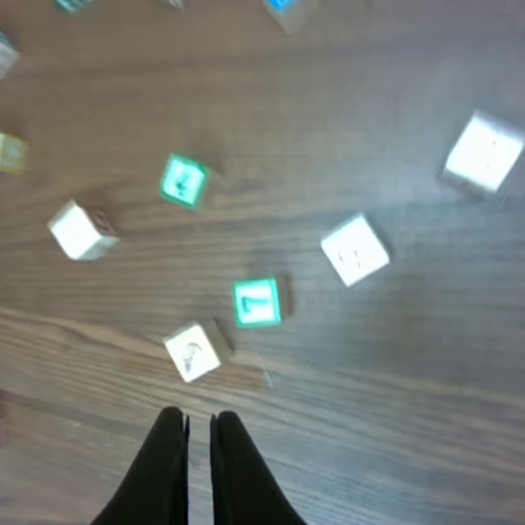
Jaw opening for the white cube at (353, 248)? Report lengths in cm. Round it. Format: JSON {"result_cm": 3}
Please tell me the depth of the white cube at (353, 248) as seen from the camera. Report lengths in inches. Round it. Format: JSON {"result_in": 11}
